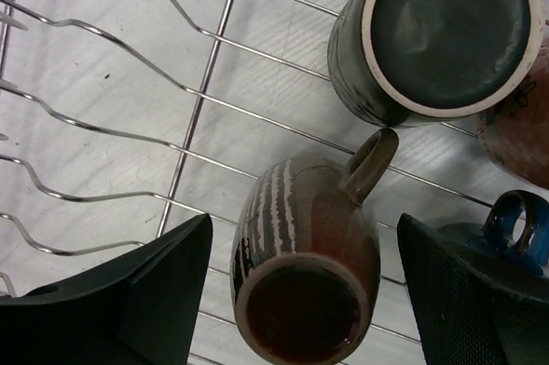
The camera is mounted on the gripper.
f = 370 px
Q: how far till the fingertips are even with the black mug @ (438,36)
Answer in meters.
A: ~0.011 meters
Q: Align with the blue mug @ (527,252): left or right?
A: right
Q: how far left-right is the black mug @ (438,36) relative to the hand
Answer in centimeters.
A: 3.8 centimeters right
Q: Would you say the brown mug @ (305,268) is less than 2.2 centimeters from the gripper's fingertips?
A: nope
